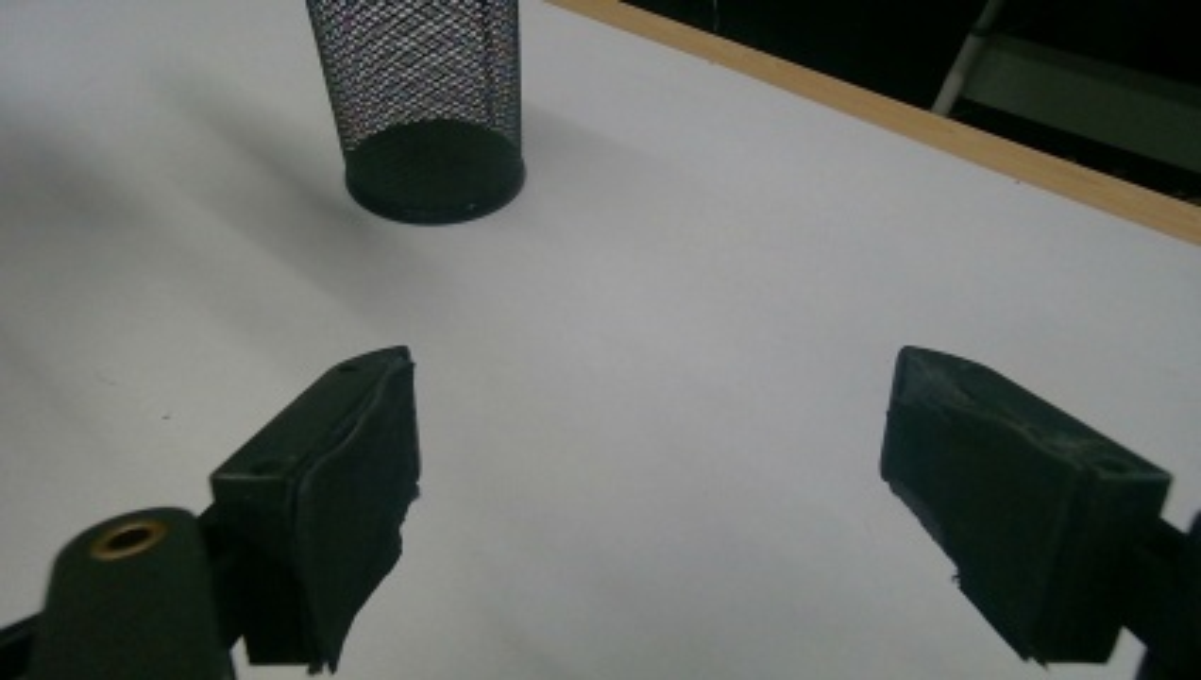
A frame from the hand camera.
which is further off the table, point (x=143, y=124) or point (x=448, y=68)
Point (x=448, y=68).

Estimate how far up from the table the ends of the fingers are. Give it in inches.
3.2 inches.

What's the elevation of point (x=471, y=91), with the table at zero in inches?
2.2 inches.

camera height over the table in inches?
6.5 inches.

